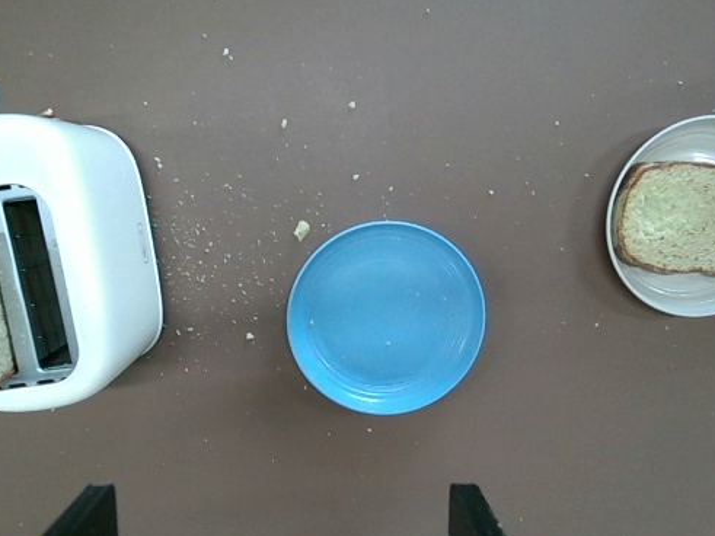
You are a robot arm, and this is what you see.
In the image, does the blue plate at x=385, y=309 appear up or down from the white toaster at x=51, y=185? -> down
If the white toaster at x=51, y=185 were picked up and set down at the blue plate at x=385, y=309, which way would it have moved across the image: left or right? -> right
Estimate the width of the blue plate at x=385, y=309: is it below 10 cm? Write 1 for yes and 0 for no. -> 0
